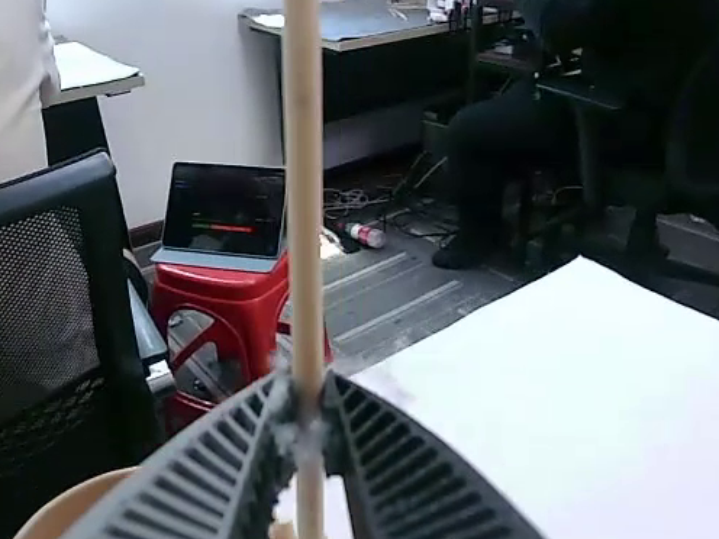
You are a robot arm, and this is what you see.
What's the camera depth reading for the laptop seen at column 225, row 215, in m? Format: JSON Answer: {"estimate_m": 1.22}
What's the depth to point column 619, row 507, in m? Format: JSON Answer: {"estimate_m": 0.42}
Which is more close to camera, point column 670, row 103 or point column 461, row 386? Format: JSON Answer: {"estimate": "point column 461, row 386"}
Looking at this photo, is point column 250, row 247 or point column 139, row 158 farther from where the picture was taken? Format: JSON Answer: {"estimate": "point column 139, row 158"}
